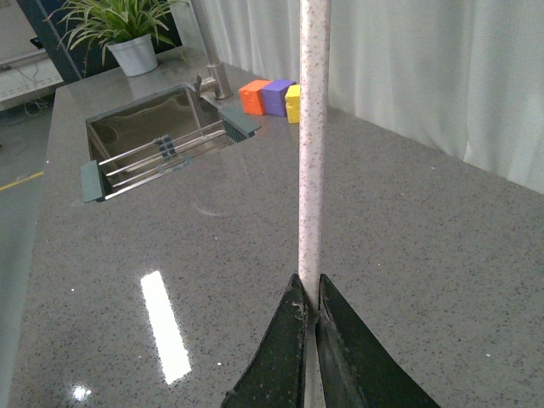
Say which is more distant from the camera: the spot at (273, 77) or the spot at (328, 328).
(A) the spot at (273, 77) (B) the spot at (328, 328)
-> (A)
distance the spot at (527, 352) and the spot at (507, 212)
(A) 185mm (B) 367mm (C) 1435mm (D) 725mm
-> (A)
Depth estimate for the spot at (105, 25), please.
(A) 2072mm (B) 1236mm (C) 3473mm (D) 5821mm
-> (B)
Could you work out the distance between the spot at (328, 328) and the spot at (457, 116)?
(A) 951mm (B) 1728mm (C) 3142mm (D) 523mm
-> (D)
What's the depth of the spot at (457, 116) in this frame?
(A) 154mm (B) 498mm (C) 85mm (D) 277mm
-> (B)
